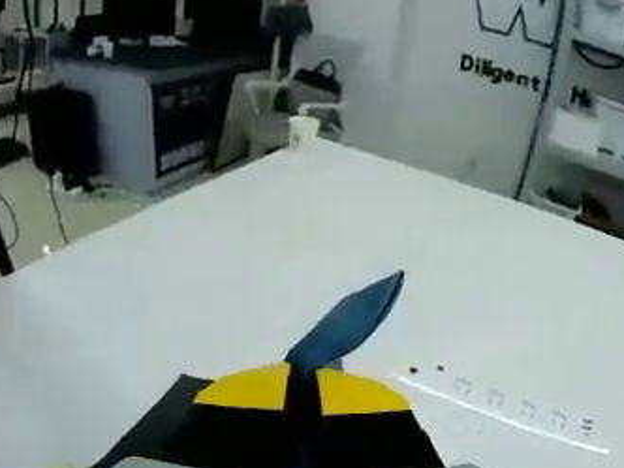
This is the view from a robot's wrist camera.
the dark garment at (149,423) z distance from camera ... 0.309 meters
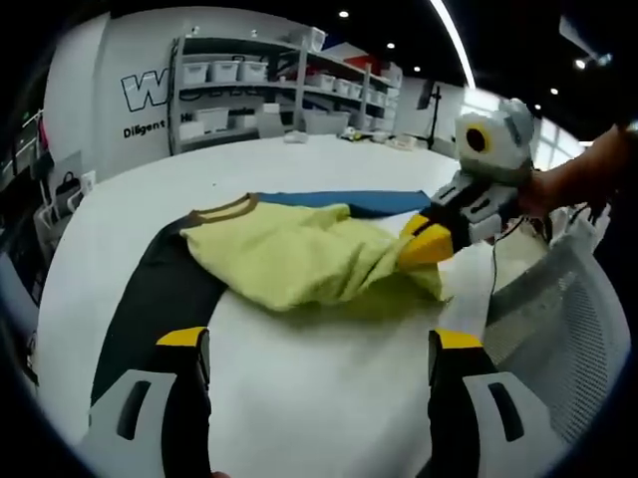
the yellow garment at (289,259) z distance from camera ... 0.246 meters
